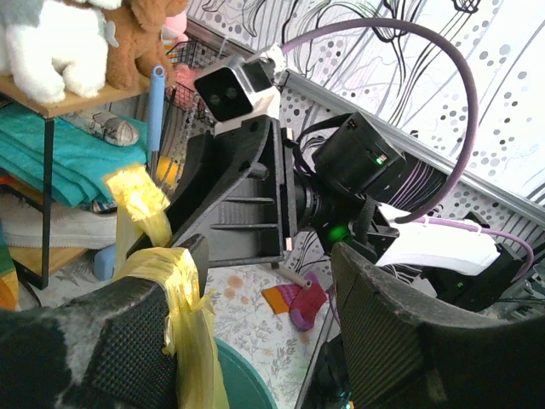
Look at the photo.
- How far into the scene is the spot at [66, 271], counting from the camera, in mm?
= 662
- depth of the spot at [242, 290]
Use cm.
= 80
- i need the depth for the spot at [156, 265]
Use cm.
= 10
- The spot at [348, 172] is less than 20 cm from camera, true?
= no
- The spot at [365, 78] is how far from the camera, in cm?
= 70
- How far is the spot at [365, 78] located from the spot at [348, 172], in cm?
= 51
